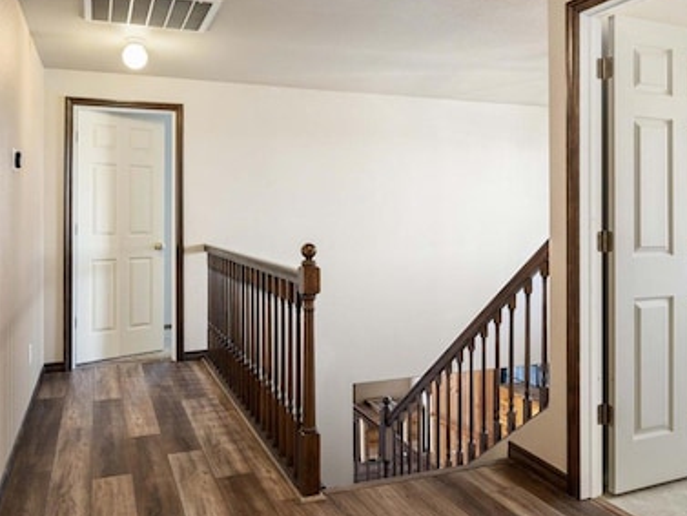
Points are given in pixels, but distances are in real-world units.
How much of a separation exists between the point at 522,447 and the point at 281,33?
8.51 feet

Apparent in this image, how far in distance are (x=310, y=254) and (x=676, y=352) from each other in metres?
1.66

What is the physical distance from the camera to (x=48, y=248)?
4212mm

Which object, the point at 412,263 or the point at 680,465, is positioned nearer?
the point at 680,465

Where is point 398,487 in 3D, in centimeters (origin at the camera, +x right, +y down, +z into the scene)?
(22, 96, 253)

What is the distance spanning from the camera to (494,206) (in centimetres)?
584

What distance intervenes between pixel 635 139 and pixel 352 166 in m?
2.94

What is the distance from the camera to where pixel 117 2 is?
108 inches

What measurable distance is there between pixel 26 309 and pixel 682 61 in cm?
352

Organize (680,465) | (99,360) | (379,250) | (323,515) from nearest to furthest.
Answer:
(323,515) → (680,465) → (99,360) → (379,250)

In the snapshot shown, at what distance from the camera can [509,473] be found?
2.74 meters

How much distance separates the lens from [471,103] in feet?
18.4

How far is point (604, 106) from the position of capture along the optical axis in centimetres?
246

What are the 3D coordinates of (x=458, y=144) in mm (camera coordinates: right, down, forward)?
(1102, -1104, 5609)

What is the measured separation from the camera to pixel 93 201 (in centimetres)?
441

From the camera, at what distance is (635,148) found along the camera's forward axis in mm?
2488

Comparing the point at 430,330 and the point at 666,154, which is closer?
the point at 666,154

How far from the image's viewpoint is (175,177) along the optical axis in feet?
14.7

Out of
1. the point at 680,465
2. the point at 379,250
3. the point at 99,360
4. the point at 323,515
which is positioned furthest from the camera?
the point at 379,250

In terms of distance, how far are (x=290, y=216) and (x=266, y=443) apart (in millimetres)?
2418

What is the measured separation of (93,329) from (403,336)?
2.69 m

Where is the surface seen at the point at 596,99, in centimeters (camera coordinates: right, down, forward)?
(105, -66, 243)

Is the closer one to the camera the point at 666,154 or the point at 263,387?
the point at 666,154
